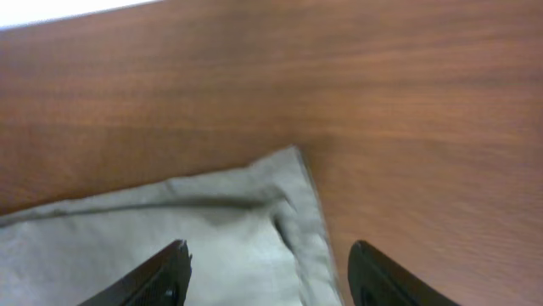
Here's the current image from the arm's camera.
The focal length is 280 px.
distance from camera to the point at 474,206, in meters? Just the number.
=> 0.173
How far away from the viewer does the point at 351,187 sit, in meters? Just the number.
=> 0.203
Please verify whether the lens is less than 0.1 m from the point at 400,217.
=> No
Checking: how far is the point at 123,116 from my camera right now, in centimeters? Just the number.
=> 30.5
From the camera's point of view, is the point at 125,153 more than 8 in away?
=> Yes
